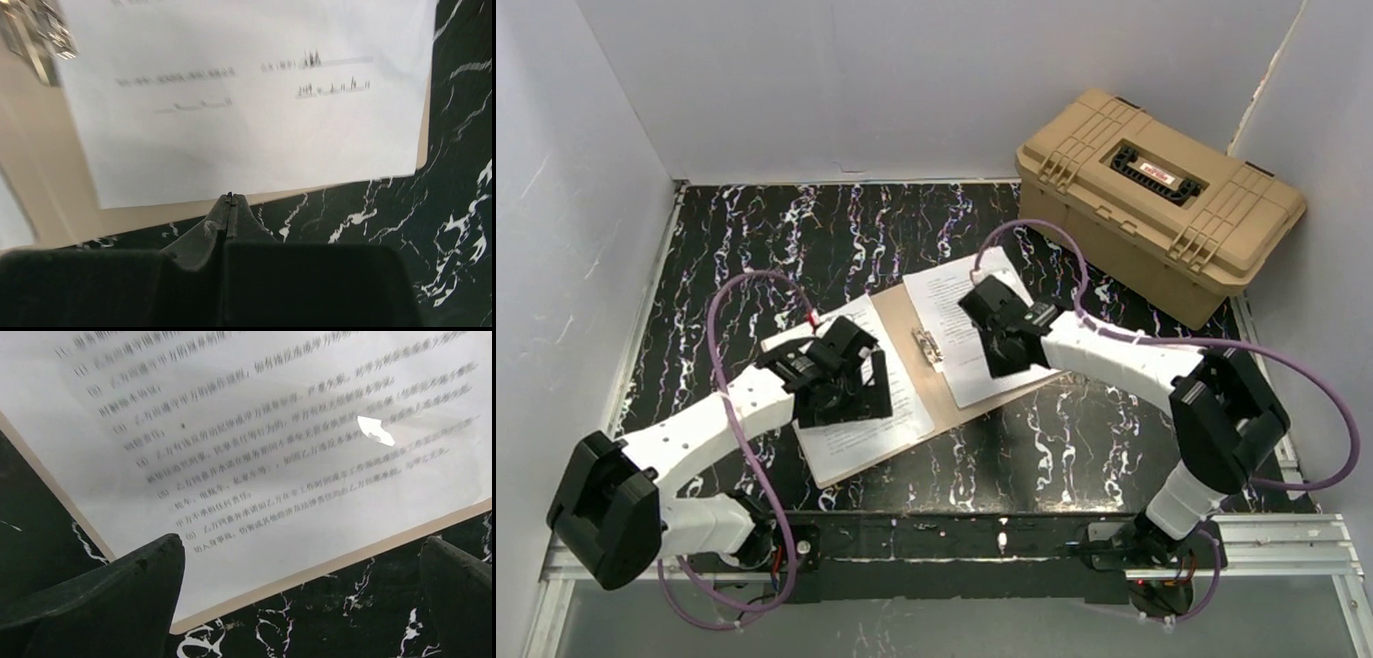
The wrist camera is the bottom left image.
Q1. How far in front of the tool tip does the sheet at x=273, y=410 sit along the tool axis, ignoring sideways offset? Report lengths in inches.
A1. Around 2.4 inches to go.

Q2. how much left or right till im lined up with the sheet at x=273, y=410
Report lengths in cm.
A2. Best guess: 1.2 centimetres to the left.

